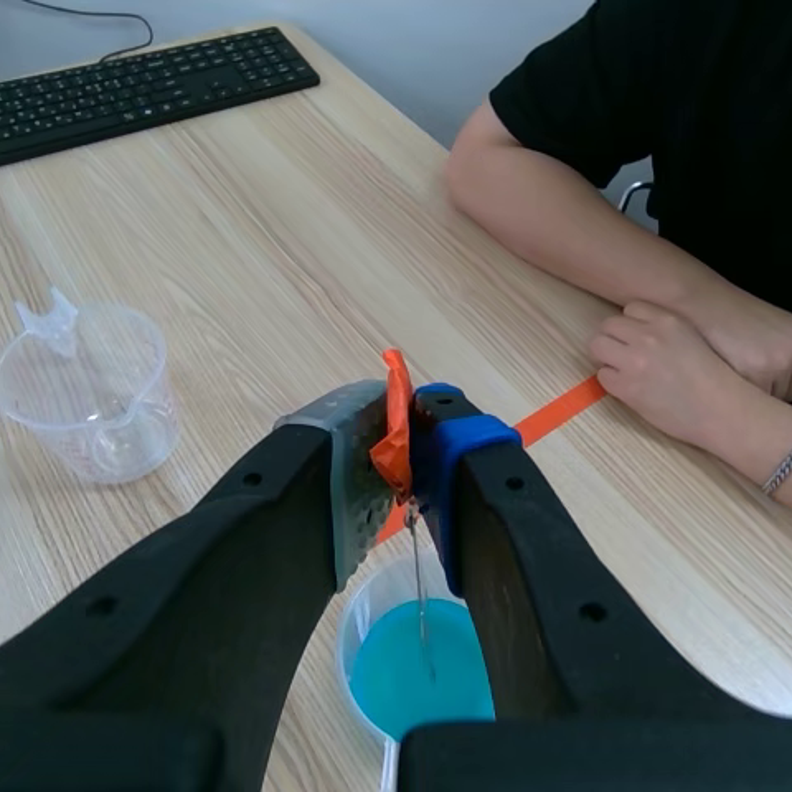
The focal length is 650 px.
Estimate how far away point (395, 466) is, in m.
0.115
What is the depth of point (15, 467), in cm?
42.3
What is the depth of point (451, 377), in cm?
50.2
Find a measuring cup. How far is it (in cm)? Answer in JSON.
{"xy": [80, 378], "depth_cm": 42.4}
